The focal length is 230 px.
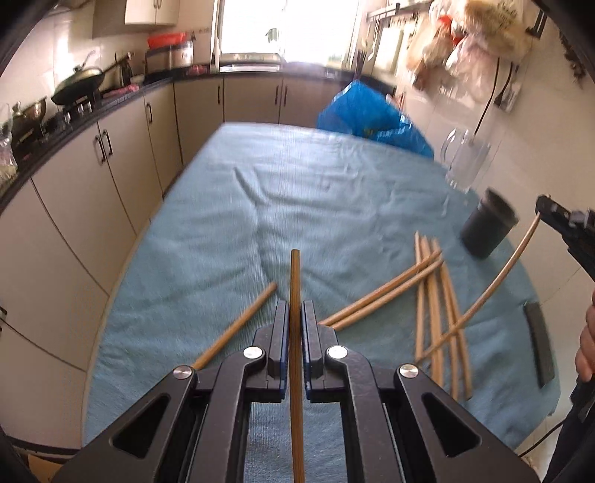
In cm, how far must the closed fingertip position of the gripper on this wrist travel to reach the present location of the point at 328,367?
5.8

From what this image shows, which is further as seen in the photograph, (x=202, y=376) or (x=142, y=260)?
(x=142, y=260)

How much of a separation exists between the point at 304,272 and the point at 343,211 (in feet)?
0.412

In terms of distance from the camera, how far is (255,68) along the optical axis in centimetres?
114.4

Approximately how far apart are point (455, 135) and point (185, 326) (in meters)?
0.662

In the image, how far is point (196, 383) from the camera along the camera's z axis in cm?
6.6

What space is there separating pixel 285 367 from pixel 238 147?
0.433 m

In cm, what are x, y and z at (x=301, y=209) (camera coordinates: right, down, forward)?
(0.8, -5.4, 31.1)

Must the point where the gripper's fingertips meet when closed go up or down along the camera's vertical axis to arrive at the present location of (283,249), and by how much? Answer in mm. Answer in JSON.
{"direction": "up", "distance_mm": 35}

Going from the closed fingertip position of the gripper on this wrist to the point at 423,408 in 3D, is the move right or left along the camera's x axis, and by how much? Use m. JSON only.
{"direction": "right", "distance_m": 0.037}

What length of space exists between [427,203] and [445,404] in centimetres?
41.8

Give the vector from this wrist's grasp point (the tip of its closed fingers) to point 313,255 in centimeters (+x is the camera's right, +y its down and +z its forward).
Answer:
(2.1, -2.7, 12.8)

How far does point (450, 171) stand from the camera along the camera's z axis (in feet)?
1.577

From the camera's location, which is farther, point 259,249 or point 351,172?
point 351,172

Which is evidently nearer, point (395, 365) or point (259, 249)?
point (395, 365)

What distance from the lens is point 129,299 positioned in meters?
0.184

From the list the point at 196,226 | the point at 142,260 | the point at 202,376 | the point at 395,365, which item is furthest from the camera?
the point at 196,226

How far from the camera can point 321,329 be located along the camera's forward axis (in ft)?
0.314

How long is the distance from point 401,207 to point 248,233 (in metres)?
0.256

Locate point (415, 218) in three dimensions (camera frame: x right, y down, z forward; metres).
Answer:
(0.201, -0.051, 0.343)

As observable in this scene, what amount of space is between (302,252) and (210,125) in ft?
4.839

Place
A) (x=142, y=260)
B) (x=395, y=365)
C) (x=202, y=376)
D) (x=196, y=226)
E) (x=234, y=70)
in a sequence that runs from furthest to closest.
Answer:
(x=234, y=70), (x=196, y=226), (x=142, y=260), (x=395, y=365), (x=202, y=376)

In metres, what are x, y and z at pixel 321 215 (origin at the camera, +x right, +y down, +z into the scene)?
(0.036, -0.046, 0.308)

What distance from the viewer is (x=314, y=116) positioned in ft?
4.253

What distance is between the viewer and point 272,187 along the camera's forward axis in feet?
1.099

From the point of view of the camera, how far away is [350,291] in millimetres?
234

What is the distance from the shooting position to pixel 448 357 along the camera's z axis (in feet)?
0.614
